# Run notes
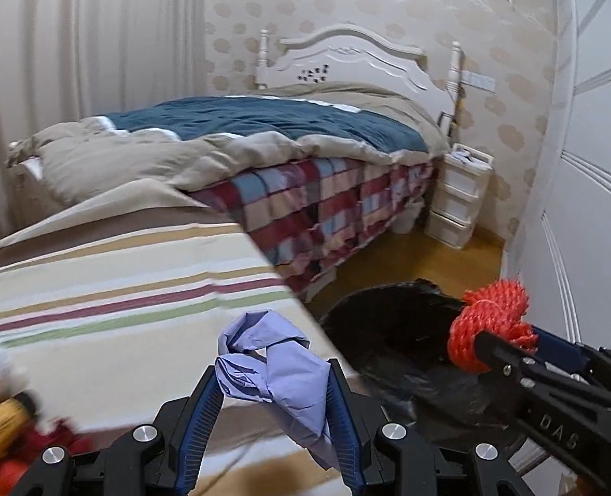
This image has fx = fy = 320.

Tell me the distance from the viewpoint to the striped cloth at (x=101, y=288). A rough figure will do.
10 inches
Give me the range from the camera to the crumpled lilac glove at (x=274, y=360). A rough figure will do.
4 inches
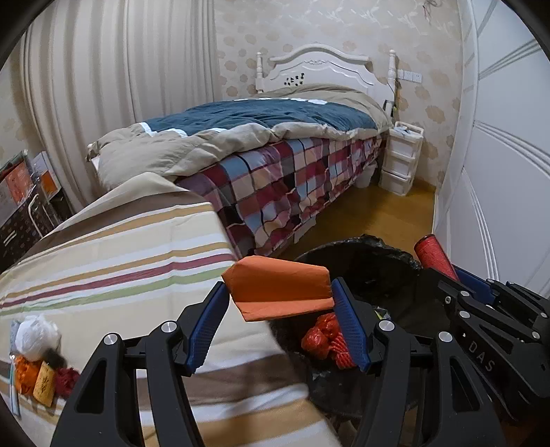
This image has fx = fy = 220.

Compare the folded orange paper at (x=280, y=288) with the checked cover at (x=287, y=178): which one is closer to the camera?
the folded orange paper
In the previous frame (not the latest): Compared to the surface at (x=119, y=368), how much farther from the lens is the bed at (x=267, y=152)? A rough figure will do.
17 inches
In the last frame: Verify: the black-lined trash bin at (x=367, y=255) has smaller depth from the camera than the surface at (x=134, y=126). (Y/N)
Y
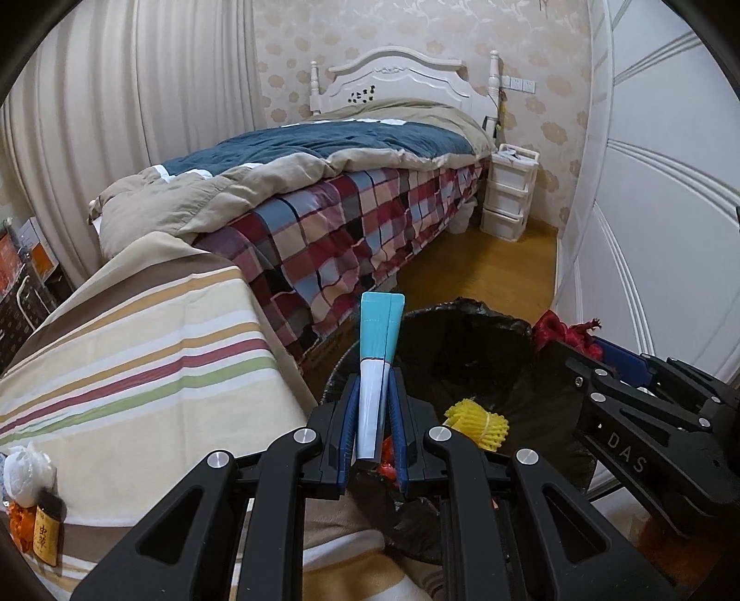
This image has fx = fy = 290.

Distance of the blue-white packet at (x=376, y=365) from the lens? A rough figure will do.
5 inches
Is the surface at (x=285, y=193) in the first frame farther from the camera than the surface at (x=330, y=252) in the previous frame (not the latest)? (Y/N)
Y
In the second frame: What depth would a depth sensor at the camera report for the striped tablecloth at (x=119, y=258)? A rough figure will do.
9 inches
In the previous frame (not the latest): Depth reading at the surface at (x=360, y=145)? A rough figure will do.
46 inches
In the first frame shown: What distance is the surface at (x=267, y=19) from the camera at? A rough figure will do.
86 inches
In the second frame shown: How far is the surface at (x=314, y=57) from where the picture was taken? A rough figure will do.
65 inches
